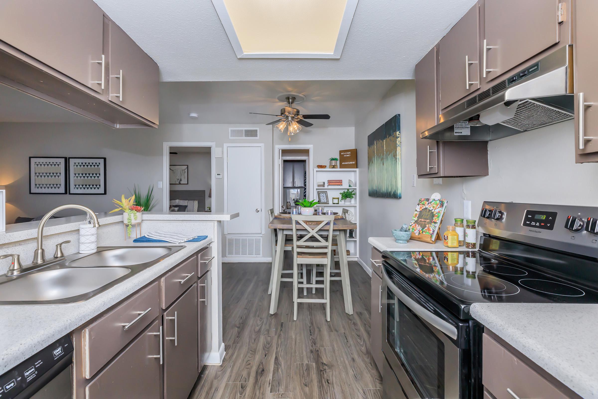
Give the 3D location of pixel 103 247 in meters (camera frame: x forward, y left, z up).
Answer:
(1.48, 1.15, -0.28)

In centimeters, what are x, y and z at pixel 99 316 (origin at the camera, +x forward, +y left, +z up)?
(79, 63, -37)

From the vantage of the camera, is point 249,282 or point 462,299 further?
point 249,282

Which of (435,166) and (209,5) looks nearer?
(209,5)

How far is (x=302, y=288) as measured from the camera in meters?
3.32

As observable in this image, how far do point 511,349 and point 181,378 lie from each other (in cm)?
148

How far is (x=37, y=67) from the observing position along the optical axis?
0.93m

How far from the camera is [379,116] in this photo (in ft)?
11.1

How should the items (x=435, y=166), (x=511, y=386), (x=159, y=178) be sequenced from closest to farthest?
(x=511, y=386)
(x=435, y=166)
(x=159, y=178)

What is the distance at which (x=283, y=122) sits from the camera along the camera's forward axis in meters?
3.24

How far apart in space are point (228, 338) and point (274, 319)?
0.49m

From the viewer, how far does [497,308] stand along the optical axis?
0.74 metres

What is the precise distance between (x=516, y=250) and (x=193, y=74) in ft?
7.41

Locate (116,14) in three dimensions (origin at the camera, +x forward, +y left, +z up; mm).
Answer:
(1268, 914, 927)

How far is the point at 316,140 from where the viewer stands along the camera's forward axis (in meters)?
4.72

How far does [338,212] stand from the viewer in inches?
179

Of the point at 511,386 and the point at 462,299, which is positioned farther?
the point at 462,299

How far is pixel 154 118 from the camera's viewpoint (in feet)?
5.68

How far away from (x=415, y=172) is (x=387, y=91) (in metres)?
1.21

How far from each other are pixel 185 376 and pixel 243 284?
2063mm

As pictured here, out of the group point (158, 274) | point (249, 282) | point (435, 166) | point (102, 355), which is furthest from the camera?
point (249, 282)

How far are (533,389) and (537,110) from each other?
95 cm

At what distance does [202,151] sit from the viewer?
6.91 m
